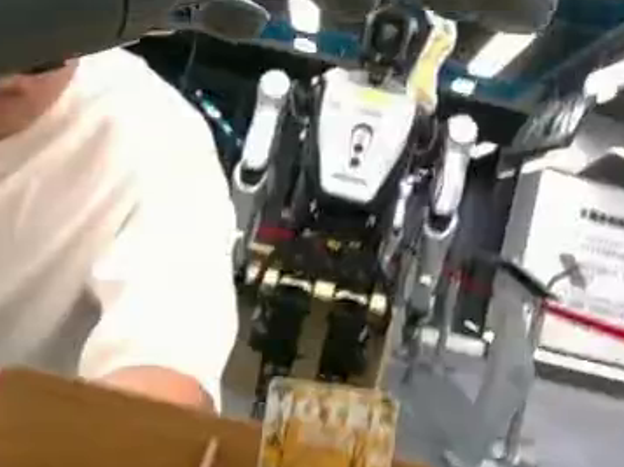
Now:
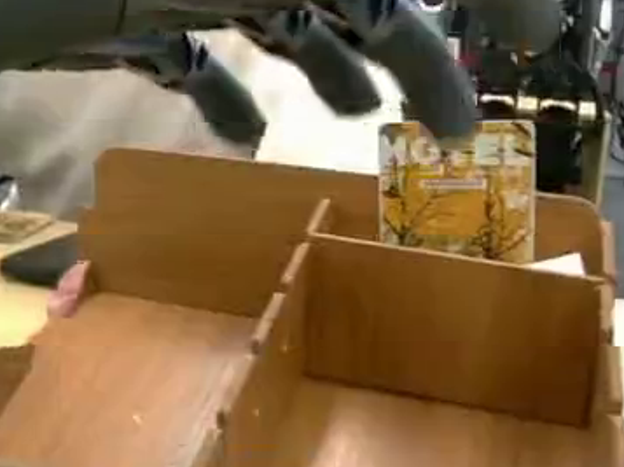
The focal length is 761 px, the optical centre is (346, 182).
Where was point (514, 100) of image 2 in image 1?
[312, 287]
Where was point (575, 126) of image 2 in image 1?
[365, 320]
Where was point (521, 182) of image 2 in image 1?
[382, 445]
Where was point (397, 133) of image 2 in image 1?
[286, 392]
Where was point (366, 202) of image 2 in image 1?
[246, 445]
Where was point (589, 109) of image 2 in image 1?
[380, 303]
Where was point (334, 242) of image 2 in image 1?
out of view
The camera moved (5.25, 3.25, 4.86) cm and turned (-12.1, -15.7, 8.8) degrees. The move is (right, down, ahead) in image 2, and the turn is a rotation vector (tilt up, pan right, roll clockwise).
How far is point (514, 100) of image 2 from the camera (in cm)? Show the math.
Same point in image 1: (312, 287)
Lens distortion: small
Corrected for the turn = (312, 287) rotated by (12.1, 15.7, -8.8) degrees = (528, 113)
Disparity in x = 528 - 514 = 14 px
Pixels from centre = 528 - 346 = 182 px
Depth = (focal length · move right - pixels from centre · move ahead) / disparity = (761 · 5.25 - 182 · 4.86) / 14 = (3995.25 - 884.52) / 14 = 3110.73 / 14 = 222.2 cm
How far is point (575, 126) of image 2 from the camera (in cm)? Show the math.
Same point in image 1: (365, 320)
Lens distortion: small
Corrected for the turn = (365, 320) rotated by (12.1, 15.7, -8.8) degrees = (588, 139)
Disparity in x = 588 - 575 = 13 px
Pixels from centre = 588 - 346 = 242 px
Depth = (focal length · move right - pixels from centre · move ahead) / disparity = (761 · 5.25 - 242 · 4.86) / 13 = (3995.25 - 1176.12) / 13 = 2819.13 / 13 = 216.9 cm
